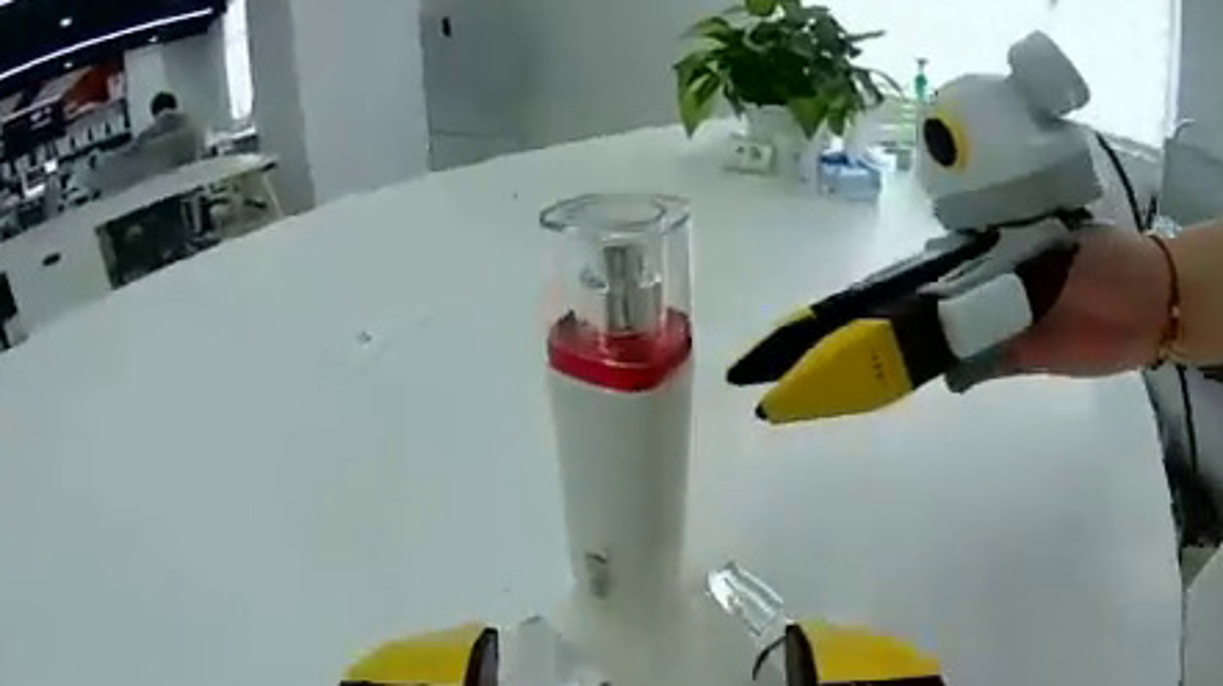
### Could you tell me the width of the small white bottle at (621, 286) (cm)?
I'd estimate 4.3 centimetres.

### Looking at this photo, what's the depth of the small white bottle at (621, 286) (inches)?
Roughly 6.4 inches from the viewpoint.

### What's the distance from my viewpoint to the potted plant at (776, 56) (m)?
It's roughly 0.896 metres from the lens.

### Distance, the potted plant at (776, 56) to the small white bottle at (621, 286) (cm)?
Somewhere around 92.8 centimetres.

